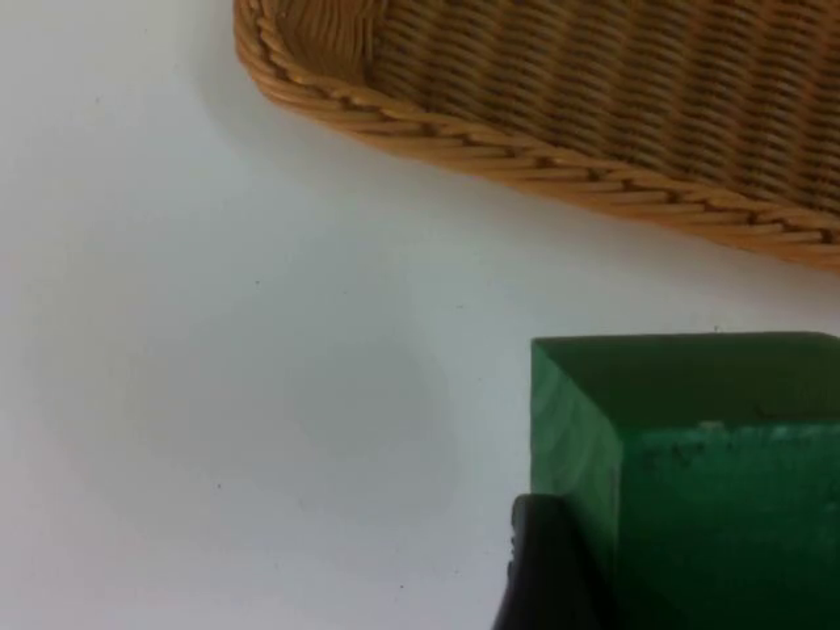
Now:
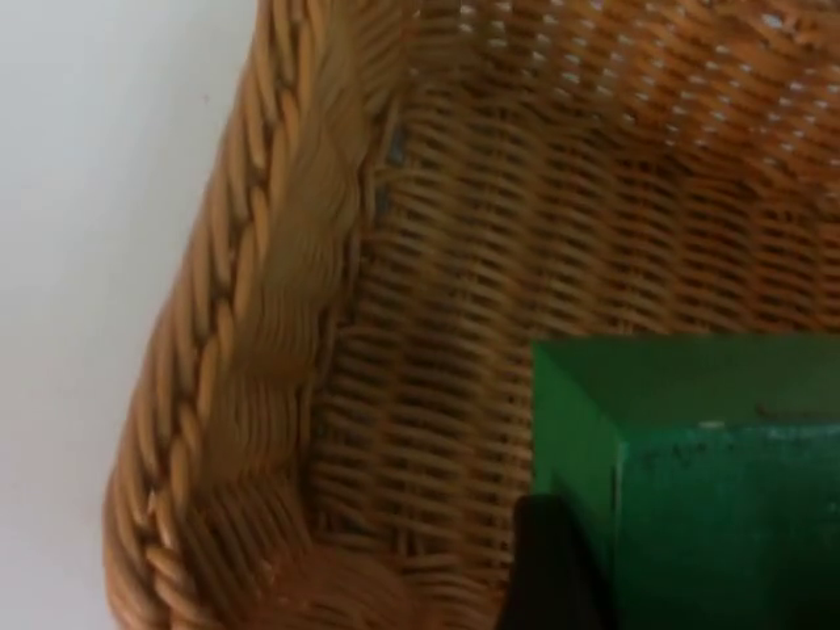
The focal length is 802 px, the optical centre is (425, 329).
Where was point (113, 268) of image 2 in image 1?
out of view
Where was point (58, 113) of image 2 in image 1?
out of view
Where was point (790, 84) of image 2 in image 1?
out of view
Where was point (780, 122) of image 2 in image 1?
out of view
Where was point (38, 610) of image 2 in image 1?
[204, 153]
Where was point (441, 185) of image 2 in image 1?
out of view
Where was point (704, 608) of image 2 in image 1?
on the gripper
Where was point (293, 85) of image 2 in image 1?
out of view
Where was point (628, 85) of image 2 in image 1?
out of view
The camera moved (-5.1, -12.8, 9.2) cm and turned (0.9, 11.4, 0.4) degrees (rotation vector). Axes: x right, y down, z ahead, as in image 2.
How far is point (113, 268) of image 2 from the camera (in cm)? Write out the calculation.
Match in image 1: out of view, so can't triangulate
Depth by eye: about 21.4 cm
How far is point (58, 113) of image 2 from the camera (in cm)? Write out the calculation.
Match in image 1: out of view, so can't triangulate
Depth by eye: about 22.0 cm
